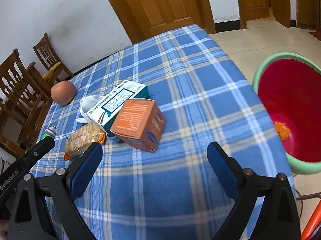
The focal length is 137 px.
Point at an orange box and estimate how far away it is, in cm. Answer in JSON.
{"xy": [140, 126], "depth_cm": 14.0}
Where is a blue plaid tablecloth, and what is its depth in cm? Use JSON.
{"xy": [176, 76], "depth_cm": 23.1}
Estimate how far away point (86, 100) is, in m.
0.197
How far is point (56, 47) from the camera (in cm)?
138.6
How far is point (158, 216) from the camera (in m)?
0.112
